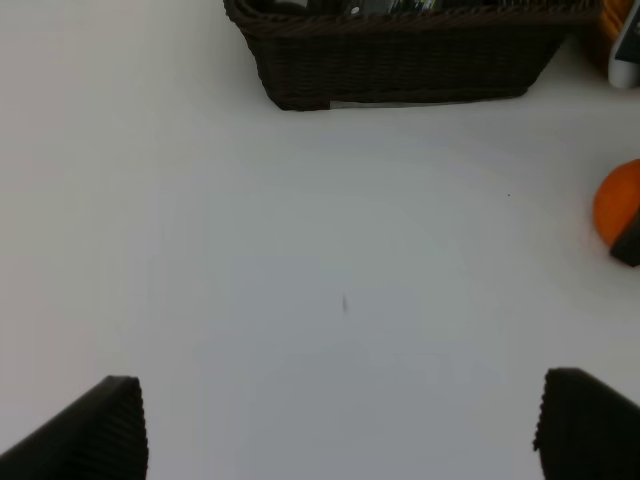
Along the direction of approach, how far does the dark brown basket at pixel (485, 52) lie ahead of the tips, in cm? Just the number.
42.0
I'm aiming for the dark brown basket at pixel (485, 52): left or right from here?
right
